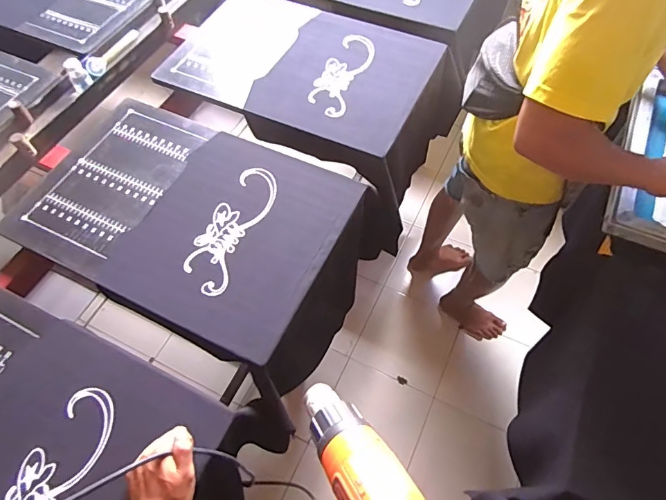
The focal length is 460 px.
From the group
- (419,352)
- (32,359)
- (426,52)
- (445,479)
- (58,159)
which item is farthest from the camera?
(419,352)

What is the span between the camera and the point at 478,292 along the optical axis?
1585 millimetres

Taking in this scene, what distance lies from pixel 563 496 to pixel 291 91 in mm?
914

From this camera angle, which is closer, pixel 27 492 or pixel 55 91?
pixel 27 492

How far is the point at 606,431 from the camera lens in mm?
665

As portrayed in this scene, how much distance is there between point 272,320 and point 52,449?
0.370 m

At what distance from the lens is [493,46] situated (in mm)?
907

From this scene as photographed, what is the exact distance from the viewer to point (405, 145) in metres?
1.117

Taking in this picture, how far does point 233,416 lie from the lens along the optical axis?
2.251ft

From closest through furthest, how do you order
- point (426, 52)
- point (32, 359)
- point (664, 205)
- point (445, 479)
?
point (32, 359), point (664, 205), point (426, 52), point (445, 479)

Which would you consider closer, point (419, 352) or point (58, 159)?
point (58, 159)

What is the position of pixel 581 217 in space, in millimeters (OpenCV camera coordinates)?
(643, -84, 1194)

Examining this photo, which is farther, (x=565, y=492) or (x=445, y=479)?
(x=445, y=479)

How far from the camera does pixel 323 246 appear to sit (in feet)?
2.727

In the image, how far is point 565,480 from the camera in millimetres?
642

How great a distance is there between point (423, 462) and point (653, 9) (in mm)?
1355

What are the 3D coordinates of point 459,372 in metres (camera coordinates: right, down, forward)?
(0.458, 0.442, 1.670)

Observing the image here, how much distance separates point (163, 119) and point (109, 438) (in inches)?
26.75

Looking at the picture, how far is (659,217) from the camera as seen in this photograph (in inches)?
33.90

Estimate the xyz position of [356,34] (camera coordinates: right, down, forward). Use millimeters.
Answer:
(60, -559, 1185)

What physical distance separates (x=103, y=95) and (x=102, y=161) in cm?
22.0

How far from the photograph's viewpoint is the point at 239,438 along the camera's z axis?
933 mm

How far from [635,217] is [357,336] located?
1.080 m
